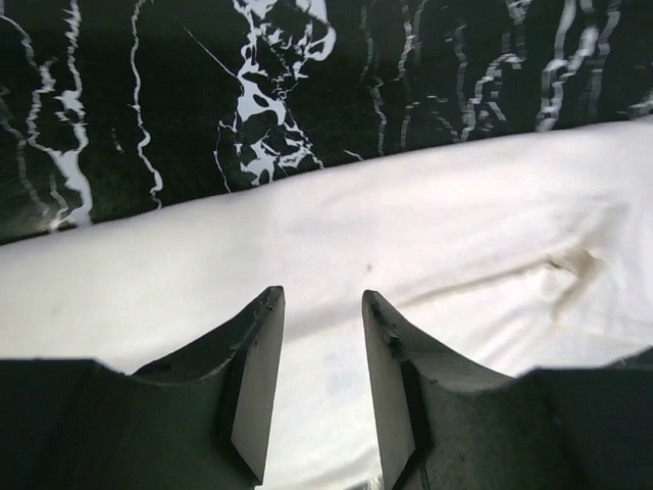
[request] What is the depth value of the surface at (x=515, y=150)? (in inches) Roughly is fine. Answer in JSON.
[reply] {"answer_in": 12}
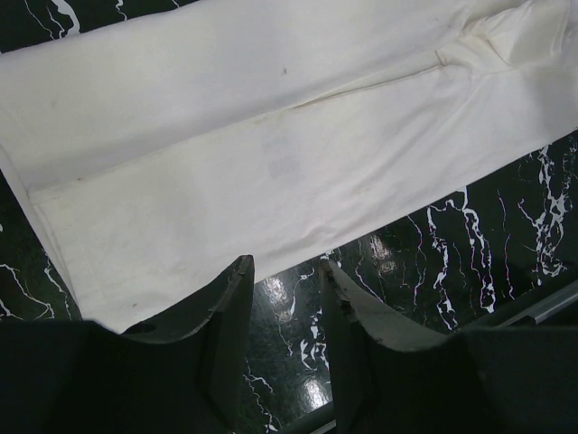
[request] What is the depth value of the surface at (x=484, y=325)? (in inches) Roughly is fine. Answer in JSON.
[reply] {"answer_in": 17}
